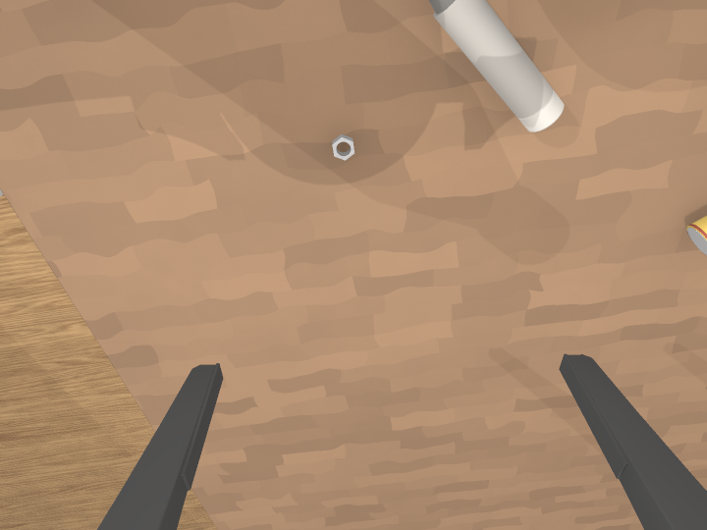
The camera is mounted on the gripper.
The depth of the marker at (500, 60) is 17.7 cm.
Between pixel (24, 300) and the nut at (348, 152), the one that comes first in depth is the nut at (348, 152).
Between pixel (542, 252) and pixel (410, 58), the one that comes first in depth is pixel (410, 58).
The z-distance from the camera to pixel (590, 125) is 21.1 cm.
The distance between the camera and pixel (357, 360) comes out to 28.9 cm.
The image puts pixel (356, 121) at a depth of 20.4 cm.
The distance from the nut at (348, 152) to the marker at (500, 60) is 7.4 cm.
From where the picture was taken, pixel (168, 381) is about 29.1 cm away.
